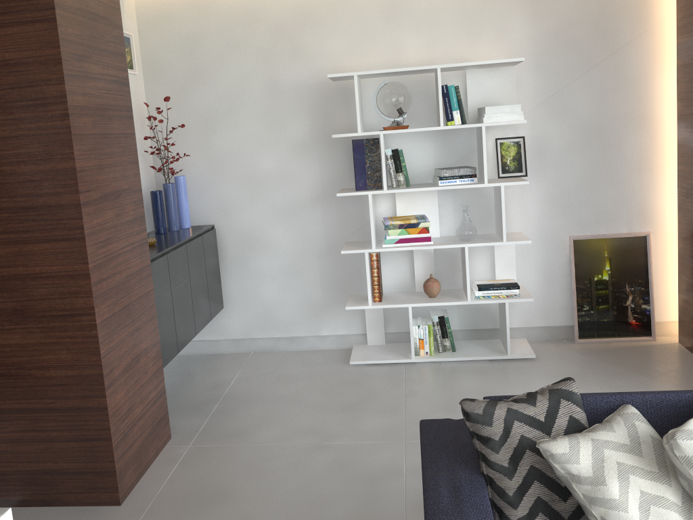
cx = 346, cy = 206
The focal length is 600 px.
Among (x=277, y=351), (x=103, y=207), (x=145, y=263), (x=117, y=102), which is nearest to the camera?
(x=103, y=207)

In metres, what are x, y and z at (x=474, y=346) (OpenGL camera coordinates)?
(0.83, -0.91, -3.89)

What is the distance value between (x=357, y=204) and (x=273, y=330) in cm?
106

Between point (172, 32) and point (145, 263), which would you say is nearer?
point (145, 263)

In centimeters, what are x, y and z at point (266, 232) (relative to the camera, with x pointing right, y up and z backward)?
(-54, -18, -405)

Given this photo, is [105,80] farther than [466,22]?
No

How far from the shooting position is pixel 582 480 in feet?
5.04

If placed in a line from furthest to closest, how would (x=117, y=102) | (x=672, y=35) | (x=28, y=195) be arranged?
(x=672, y=35), (x=117, y=102), (x=28, y=195)

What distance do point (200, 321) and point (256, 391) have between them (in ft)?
1.81

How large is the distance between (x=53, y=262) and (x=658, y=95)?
3.49 m

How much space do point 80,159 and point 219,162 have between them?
1.68 m

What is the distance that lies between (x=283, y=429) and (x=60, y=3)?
219 centimetres

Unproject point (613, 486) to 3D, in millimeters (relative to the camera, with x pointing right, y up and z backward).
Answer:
(676, -708, -1513)

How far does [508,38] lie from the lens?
3740 millimetres

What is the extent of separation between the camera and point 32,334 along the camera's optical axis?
2427 mm

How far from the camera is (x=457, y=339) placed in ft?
13.2

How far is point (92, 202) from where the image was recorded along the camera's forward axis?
2419 mm

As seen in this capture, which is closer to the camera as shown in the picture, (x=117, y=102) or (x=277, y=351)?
(x=117, y=102)

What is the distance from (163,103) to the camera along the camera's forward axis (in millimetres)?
4002

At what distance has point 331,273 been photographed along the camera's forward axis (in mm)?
4044

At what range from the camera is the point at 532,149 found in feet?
12.5

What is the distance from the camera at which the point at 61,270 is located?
7.80 ft

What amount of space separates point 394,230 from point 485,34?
1357 mm
